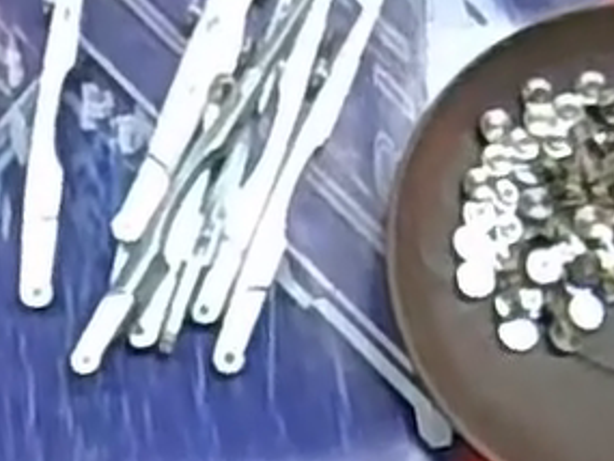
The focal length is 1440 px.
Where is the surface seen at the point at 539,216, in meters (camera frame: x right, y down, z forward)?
(0.053, -0.003, 0.330)

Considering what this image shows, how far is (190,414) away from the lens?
32.5cm

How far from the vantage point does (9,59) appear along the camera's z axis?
1.136 ft

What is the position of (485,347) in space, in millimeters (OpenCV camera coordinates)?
(40, 26, 322)

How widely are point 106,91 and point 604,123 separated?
118 mm

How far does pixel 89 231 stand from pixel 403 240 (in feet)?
0.243

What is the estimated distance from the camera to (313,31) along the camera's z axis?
346 mm

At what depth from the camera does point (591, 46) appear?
341 millimetres

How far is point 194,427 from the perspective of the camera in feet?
1.064

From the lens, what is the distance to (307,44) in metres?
0.345

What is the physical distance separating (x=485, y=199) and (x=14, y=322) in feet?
0.366

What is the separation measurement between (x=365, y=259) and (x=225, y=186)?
0.037m

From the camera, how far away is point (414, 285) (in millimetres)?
320

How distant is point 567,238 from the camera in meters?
0.329

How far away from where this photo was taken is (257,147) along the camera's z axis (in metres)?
0.338

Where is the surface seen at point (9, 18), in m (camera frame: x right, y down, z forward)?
(-0.072, -0.052, 0.348)

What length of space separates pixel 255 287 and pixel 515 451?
0.069 meters

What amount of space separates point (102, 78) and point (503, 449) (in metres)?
0.129
